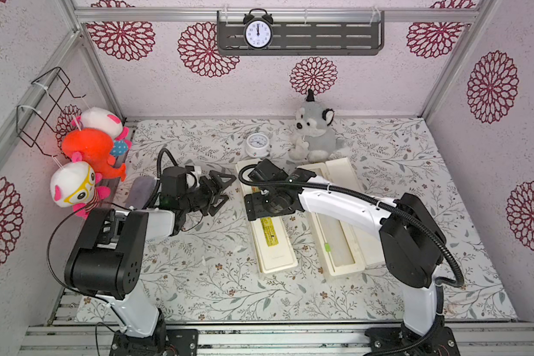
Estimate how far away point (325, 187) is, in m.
0.601
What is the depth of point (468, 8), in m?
0.952
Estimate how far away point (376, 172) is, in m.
1.086
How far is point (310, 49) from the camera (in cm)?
95.8
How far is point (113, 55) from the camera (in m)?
1.065
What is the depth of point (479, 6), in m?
0.932
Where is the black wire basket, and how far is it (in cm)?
(44, 94), 79.4 cm
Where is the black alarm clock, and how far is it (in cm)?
(257, 29), 91.1 cm
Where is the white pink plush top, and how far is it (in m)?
(102, 119), 0.965 m
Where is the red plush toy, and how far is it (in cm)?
(94, 145), 89.0 cm
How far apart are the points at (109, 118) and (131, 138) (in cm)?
23.8
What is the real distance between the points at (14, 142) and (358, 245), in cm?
84.6
